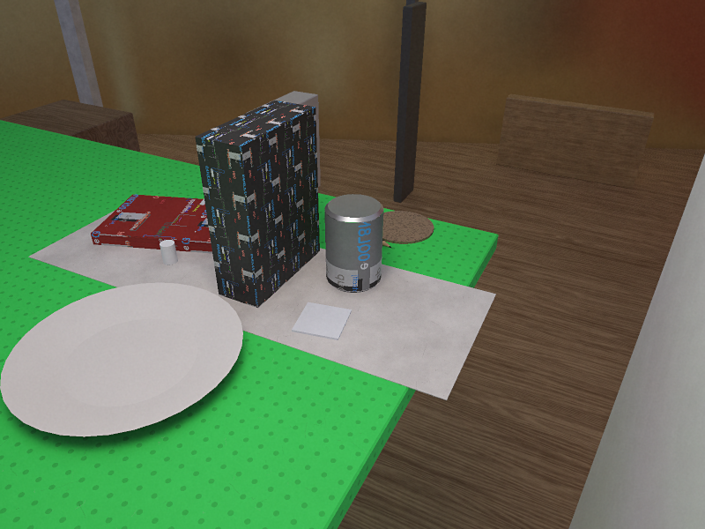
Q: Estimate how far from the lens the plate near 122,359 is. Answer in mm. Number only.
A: 615
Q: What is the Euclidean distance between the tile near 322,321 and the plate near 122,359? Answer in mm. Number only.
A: 228
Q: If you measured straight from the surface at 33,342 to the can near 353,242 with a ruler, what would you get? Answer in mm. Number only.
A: 377
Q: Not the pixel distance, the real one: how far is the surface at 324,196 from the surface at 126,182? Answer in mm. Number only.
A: 367
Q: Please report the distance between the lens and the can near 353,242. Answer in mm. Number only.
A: 685
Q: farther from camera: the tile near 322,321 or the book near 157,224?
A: book
